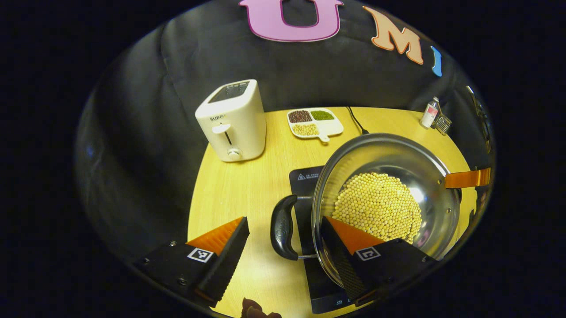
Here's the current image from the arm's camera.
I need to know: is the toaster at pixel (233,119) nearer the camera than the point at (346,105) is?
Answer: yes
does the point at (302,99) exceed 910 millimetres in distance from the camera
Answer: no
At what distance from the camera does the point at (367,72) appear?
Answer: 320 millimetres
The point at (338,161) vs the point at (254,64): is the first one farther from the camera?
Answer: no
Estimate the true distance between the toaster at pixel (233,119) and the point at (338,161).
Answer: 179 millimetres
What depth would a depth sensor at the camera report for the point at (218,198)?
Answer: 253 millimetres
